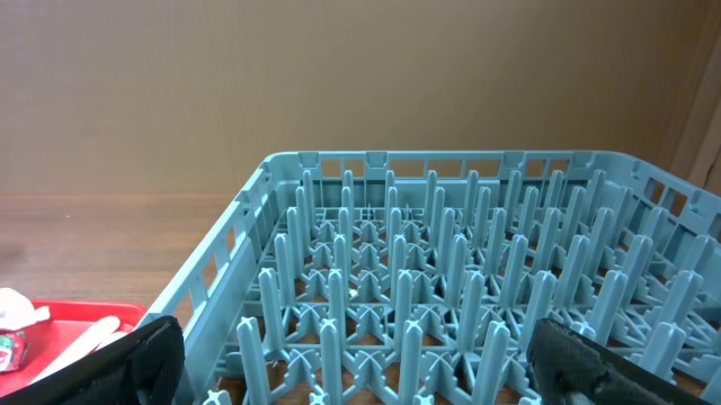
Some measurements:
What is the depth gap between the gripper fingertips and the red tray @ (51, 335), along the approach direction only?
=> 0.180 metres.
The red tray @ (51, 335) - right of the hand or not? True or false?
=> False.
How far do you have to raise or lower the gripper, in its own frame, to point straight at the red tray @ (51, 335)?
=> Down 0.182 metres.
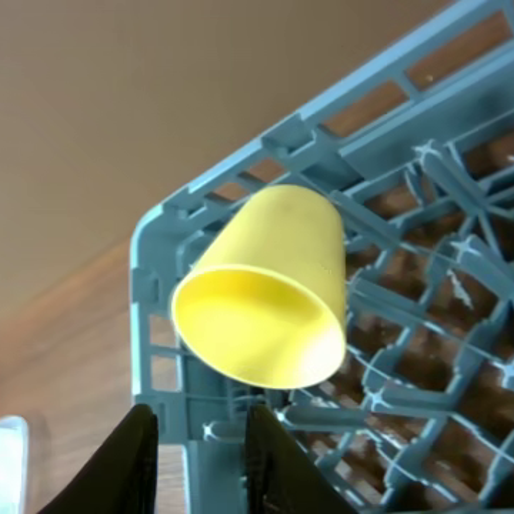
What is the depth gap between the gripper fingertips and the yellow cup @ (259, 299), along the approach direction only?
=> 0.116 metres.
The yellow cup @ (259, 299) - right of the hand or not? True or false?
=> True.
